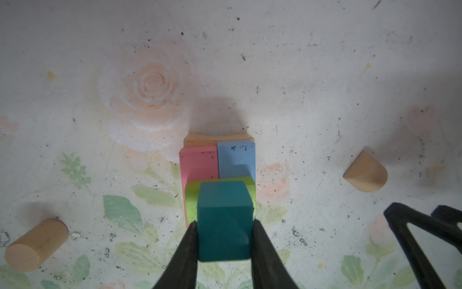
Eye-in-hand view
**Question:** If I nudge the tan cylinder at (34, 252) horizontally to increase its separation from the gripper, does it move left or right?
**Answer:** Left

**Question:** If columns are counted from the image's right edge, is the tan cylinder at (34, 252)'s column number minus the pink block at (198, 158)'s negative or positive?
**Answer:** Positive

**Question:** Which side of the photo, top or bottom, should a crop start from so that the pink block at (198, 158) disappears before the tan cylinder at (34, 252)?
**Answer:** Top

